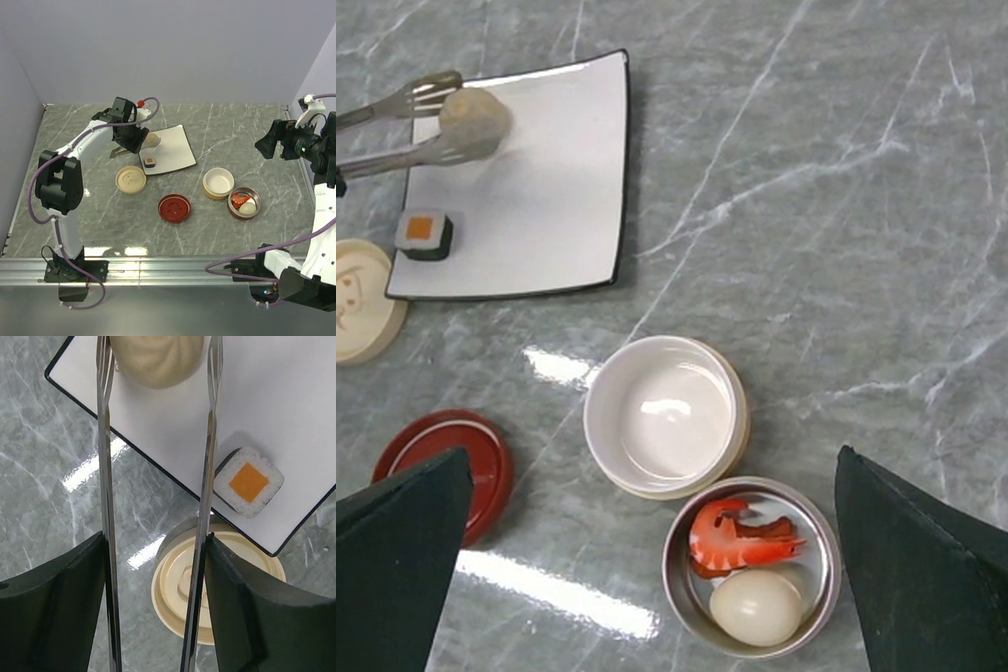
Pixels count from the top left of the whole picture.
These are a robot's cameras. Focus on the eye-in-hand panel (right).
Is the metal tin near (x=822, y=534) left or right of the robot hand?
right
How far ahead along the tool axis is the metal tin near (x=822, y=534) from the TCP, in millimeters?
118 millimeters
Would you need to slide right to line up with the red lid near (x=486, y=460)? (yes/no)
no
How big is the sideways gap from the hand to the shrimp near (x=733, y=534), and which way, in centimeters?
right: 4.5 centimeters
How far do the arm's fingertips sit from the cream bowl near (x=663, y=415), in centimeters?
33.3 centimeters
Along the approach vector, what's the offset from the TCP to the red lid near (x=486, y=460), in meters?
0.196 meters
